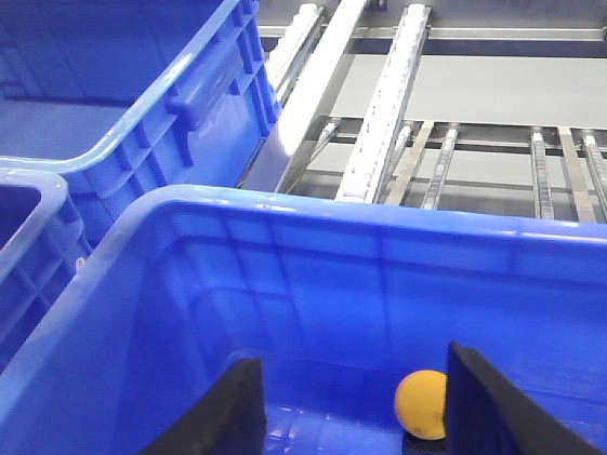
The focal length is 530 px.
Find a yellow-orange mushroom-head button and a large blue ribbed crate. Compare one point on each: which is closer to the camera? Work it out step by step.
Yellow-orange mushroom-head button: pixel (419, 397), depth: about 28.8 cm
Large blue ribbed crate: pixel (190, 121), depth: about 41.4 cm
Comparison: 28.8 < 41.4
Closer: yellow-orange mushroom-head button
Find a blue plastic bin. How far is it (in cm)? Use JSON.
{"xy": [350, 297], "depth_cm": 32.3}
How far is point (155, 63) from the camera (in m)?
0.619
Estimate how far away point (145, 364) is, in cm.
30.8
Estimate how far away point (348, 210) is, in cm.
27.6
